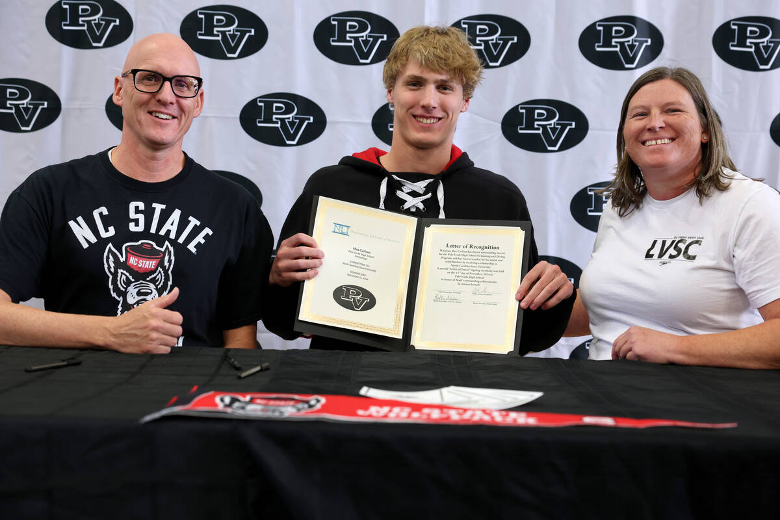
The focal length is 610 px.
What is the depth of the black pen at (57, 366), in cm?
125.2
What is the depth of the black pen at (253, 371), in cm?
124.3
